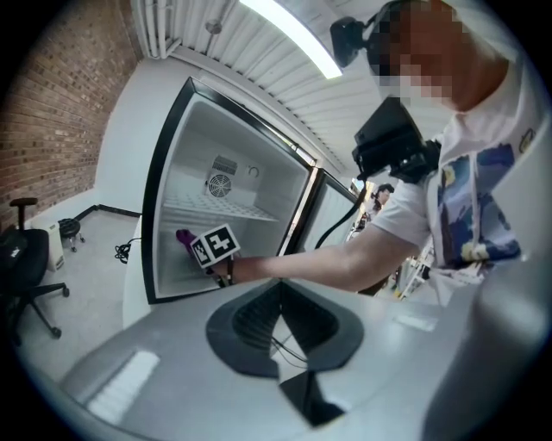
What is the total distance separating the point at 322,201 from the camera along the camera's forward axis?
0.395 m

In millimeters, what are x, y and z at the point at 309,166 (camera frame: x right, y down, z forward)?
(96, -153, 375)

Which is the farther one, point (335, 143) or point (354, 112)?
point (335, 143)

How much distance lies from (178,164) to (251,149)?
8.43 inches

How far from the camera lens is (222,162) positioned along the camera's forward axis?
1.244 ft

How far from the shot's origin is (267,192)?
48.1 centimetres

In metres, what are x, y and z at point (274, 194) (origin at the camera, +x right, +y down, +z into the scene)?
(-0.010, -0.081, 0.461)

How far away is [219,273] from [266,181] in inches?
14.12

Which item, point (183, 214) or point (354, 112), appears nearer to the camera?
point (183, 214)

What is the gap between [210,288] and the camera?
0.294 meters

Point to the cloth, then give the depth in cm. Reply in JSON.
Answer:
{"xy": [184, 239], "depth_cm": 32.5}

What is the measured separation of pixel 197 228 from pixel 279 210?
30.2cm

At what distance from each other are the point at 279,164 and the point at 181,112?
0.316 m

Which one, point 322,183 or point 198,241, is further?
point 322,183

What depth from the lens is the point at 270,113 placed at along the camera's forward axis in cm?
220.8

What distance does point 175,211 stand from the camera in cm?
35.7

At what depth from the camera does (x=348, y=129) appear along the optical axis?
212.0 centimetres

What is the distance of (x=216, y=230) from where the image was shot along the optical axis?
25.2 cm
